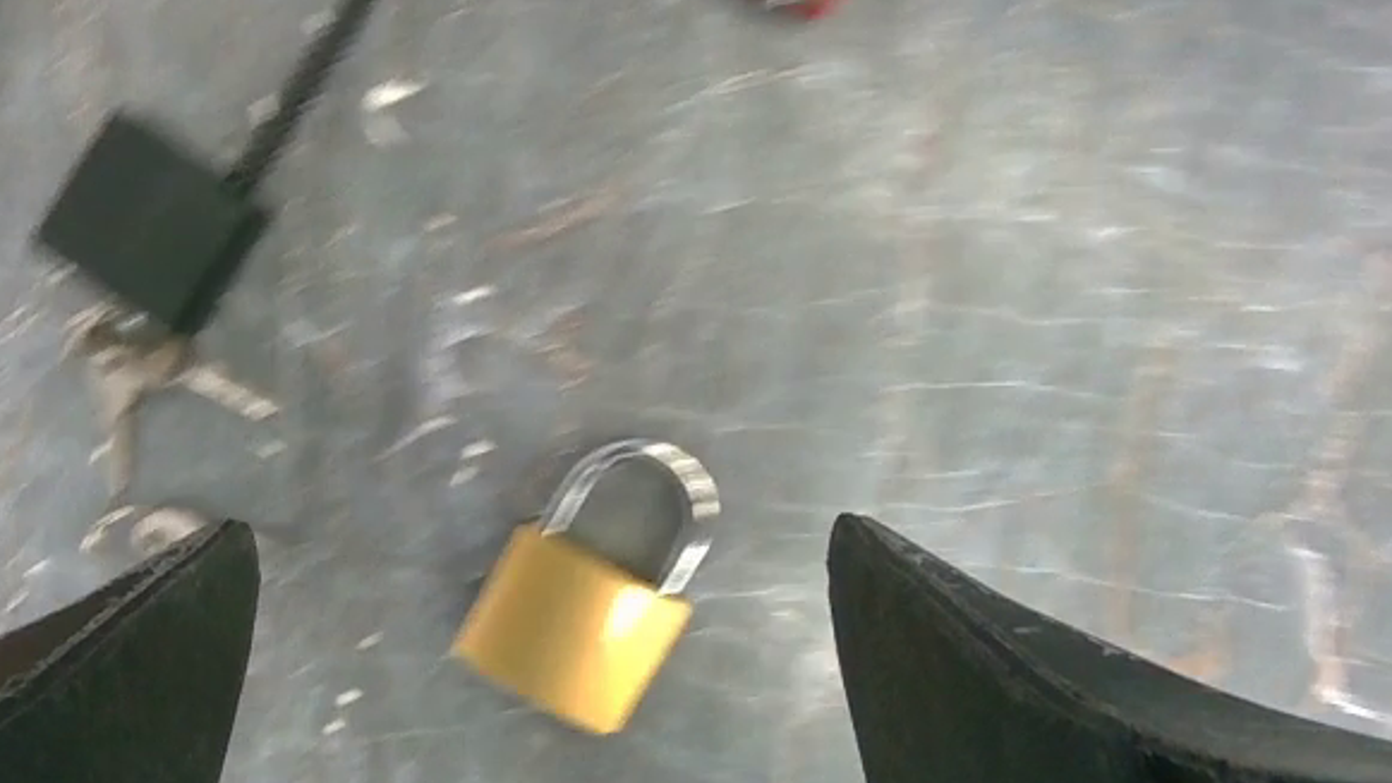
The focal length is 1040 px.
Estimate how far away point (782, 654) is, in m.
0.213
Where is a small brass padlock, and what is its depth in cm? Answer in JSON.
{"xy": [569, 633], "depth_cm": 20.1}
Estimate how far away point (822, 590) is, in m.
0.211
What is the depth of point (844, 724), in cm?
21.4
